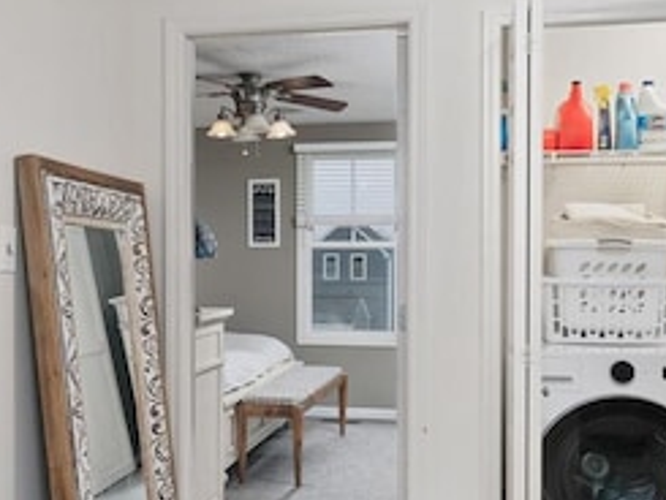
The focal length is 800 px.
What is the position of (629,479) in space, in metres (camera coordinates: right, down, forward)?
(1.00, 0.78, 2.68)

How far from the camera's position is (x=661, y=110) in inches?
116

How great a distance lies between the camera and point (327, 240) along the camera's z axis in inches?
276

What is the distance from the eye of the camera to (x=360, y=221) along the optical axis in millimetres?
6960

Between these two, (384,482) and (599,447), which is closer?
(599,447)

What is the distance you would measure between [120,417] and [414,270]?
104 cm

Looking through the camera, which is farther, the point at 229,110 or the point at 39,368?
the point at 229,110

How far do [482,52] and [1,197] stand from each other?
5.04 ft

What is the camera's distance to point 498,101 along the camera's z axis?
2.59 meters

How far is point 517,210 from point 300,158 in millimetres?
4826

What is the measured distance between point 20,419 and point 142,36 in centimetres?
142

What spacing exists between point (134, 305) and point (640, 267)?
173cm

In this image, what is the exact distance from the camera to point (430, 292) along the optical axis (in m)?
2.62

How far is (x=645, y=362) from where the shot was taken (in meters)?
2.64

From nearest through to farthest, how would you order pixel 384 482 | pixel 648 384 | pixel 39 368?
1. pixel 39 368
2. pixel 648 384
3. pixel 384 482

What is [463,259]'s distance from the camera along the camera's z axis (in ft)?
8.58

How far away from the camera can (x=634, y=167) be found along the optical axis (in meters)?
3.31

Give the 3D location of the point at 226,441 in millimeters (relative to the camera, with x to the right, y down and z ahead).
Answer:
(-567, 1022, 4128)

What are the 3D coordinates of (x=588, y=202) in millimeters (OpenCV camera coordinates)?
(1029, -182, 3288)

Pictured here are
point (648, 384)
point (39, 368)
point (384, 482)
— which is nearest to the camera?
point (39, 368)

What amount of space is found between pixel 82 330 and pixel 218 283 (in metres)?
4.93

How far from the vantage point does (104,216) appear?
92.9 inches
